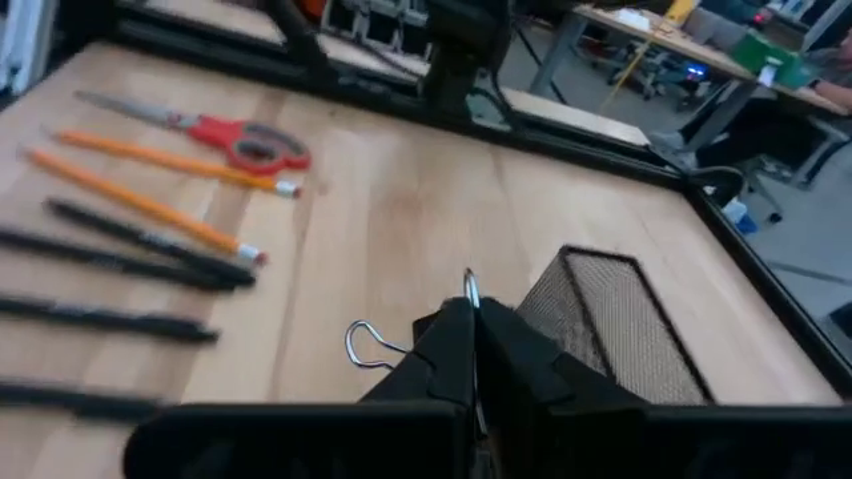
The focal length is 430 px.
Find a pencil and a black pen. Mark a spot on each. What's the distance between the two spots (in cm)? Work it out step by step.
Pencil: pixel (161, 212), depth ~ 29.0 cm
Black pen: pixel (67, 210), depth ~ 26.6 cm
Difference in the image plane ~ 4.5 cm
Depth difference = 29.0 - 26.6 = 2.4 cm
Distance = sqrt(difference in the image plane**2 + depth difference**2) = sqrt(4.5**2 + 2.4**2) = 5.1 cm
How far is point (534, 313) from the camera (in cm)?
27.2
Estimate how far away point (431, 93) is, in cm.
49.0
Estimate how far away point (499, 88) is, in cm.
49.1
